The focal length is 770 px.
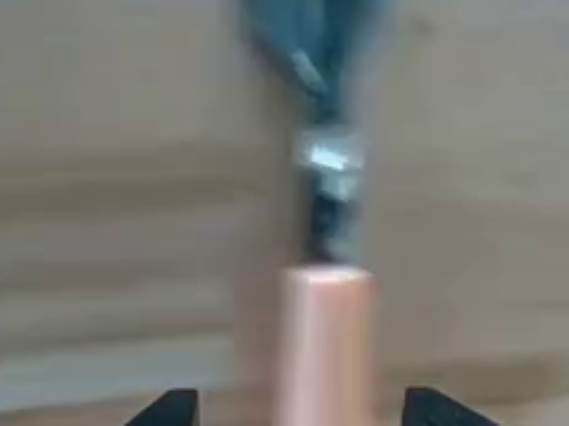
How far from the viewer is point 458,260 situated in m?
0.139

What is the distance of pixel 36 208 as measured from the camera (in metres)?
0.112

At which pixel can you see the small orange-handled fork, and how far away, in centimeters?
(310,262), 12.8 centimeters

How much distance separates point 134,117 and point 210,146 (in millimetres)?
12

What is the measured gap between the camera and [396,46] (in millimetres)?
125

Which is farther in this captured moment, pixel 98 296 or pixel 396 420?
pixel 396 420

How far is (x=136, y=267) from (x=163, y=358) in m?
0.016

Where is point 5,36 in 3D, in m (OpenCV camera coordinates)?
(-0.038, -0.024, 0.105)

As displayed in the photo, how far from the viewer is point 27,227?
112 mm

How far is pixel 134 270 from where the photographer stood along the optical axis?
0.390ft

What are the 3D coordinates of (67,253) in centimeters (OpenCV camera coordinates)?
(-3.3, 0.6, 11.5)

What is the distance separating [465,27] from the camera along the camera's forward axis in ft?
0.421

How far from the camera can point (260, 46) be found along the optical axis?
4.61 inches

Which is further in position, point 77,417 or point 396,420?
point 396,420

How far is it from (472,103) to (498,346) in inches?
1.84

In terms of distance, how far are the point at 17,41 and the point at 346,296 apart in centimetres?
6.3

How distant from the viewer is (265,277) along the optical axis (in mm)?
127
